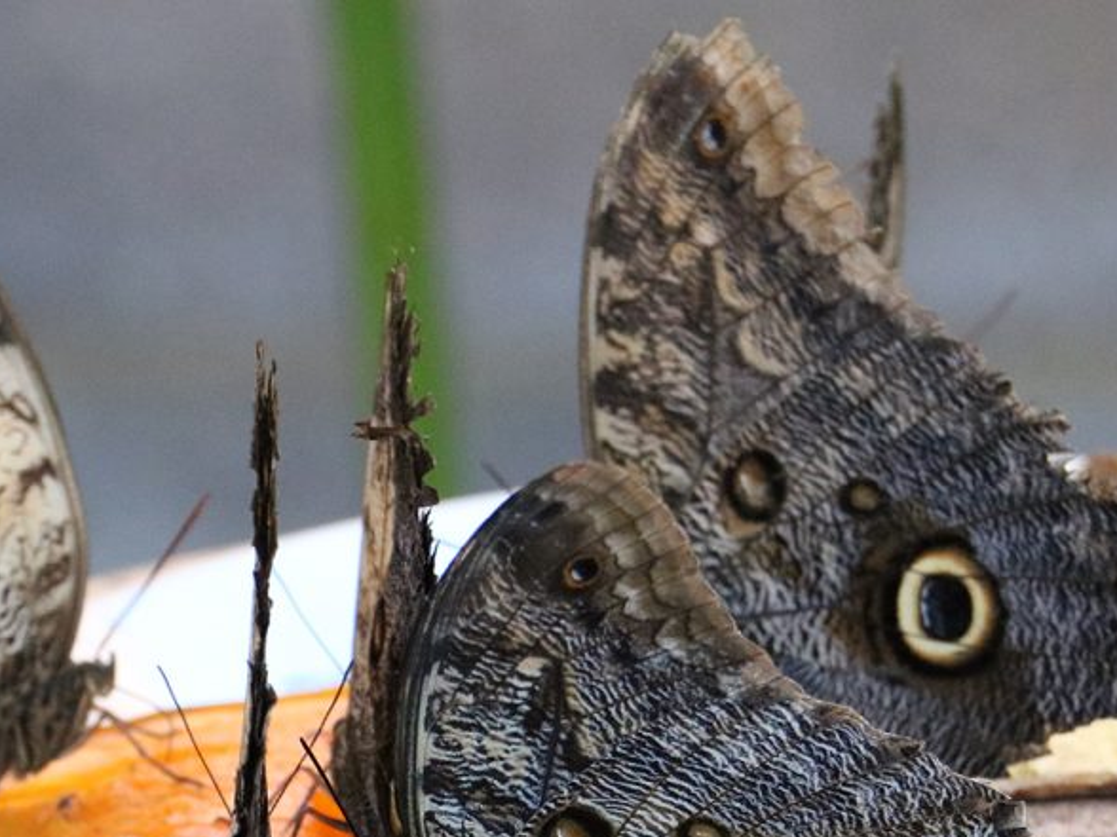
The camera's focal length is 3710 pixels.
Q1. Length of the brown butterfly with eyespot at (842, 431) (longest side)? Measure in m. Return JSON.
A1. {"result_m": 0.101}

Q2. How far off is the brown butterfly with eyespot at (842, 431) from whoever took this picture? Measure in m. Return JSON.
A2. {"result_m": 0.501}

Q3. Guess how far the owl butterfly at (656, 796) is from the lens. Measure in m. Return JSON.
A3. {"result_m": 0.440}

